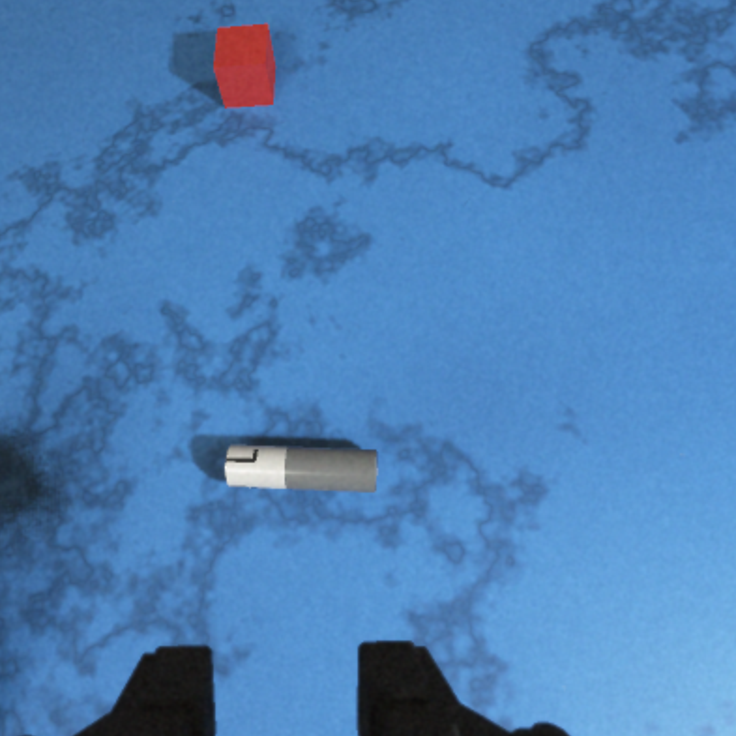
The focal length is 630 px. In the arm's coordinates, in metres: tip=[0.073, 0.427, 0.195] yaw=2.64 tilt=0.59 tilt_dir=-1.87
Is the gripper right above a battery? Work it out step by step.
Battery: pixel (302, 469)
Spot straight below the gripper: (326, 660)
Error right in the image ≈ -0.004 m
Error up in the image ≈ 0.058 m
Image right, in the arm's axes = (cos(yaw), sin(yaw)) = (cos(2.64), sin(2.64)) = (-0.877, 0.481)
Image up, in the arm's axes = (-sin(yaw), cos(yaw)) = (-0.481, -0.877)
Move = error right × image right + error up × image up = -0.004 × (-0.877, 0.481) + 0.058 × (-0.481, -0.877) = (-0.024, -0.053) m
Target = tip + move = (0.073, 0.427) + (-0.024, -0.053) = (0.049, 0.374) m
Length of the move = √((-0.024)² + (-0.053)²) = 0.058 m
Lined up (within 0.02 m)? 0.058 ≥ 0.02, so no
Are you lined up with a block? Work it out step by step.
Block: pixel (244, 66)
Spot straight below the gripper: (326, 660)
Error right in the image ≈ -0.022 m
Error up in the image ≈ 0.225 m
Image right, in the arm's axes = (cos(yaw), sin(yaw)) = (cos(2.64), sin(2.64)) = (-0.877, 0.481)
Image up, in the arm's axes = (-sin(yaw), cos(yaw)) = (-0.481, -0.877)
Move = error right × image right + error up × image up = -0.022 × (-0.877, 0.481) + 0.225 × (-0.481, -0.877) = (-0.089, -0.208) m
Target = tip + move = (0.073, 0.427) + (-0.089, -0.208) = (-0.016, 0.219) m
Length of the move = √((-0.089)² + (-0.208)²) = 0.226 m
Lined up (within 0.02 m)? 0.226 ≥ 0.02, so no
